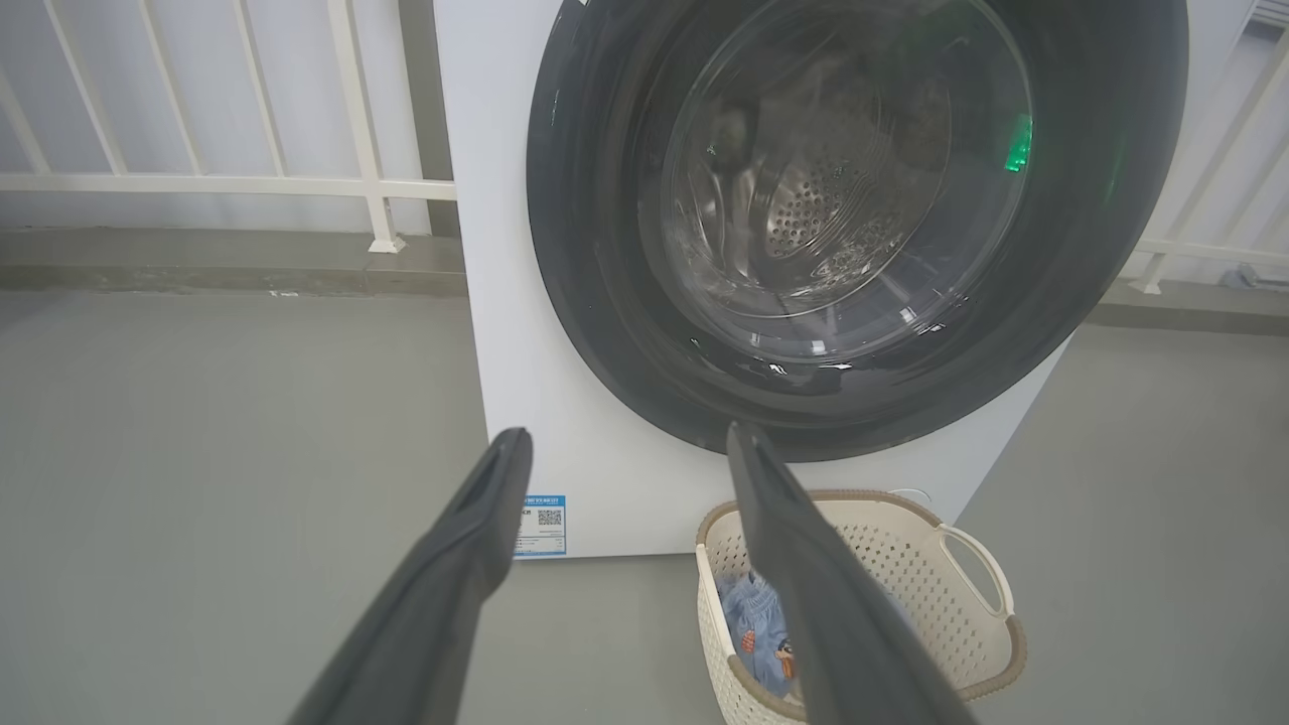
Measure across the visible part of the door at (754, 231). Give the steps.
True span ≈ 46.4 cm
Edge pixels: (531, 231), (1142, 231)
Span in the image = 1142 - 531 = 611 px
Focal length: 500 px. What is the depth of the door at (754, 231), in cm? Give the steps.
Distance = focal length · true span / span in the image = 500 · 46.4 / 611 = 38.0 cm
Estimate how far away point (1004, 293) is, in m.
0.415
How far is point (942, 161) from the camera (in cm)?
39.8
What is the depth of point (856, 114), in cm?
38.1
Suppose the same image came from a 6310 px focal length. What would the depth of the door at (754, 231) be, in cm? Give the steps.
Distance = focal length · true span / span in the image = 6310 · 46.4 / 611 = 479.2 cm
